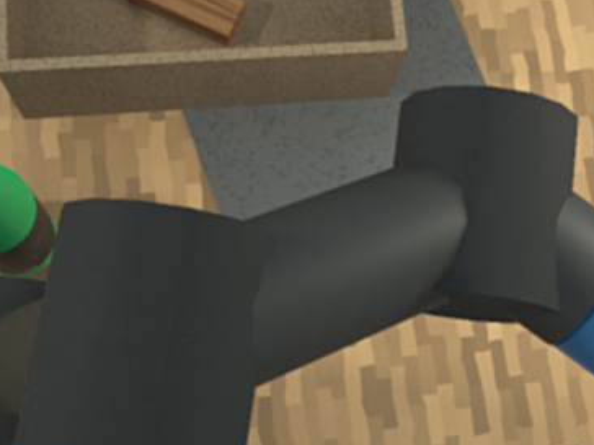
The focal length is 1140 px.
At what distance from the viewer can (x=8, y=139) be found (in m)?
0.957

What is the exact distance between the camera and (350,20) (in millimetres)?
990

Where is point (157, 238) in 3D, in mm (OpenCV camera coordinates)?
(-56, 6, 474)

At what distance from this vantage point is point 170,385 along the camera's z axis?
46.4cm

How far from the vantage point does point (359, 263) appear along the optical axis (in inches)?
20.42

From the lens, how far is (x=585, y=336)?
56.7 cm

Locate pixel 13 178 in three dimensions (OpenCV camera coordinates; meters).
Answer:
(-0.193, -0.031, 0.809)

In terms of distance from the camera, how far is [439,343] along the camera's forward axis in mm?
944

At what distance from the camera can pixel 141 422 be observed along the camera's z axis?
45.9 centimetres

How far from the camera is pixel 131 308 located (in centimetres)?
46.8

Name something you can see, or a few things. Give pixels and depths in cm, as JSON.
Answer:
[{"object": "block", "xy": [185, 0], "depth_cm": 95.5}]
